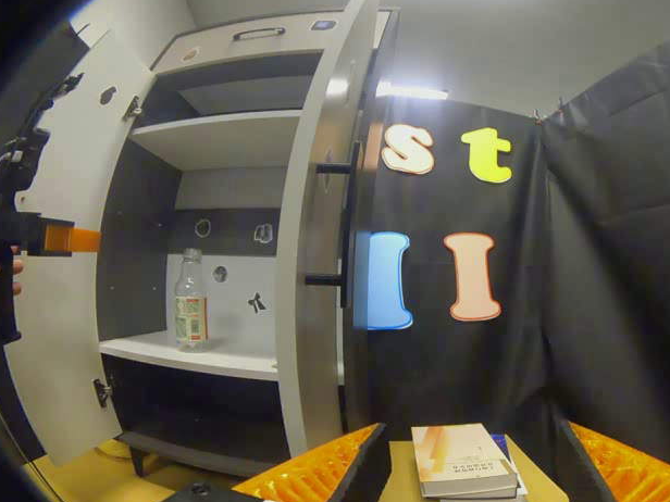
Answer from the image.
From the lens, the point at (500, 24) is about 128.3 centimeters away.
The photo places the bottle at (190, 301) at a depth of 64.6 centimeters.
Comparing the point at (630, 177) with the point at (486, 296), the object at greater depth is the point at (486, 296).
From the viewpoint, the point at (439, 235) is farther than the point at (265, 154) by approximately 21.3 centimeters.
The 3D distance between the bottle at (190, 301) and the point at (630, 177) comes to 109.0 centimeters.
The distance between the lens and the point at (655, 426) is 43.7 centimeters.
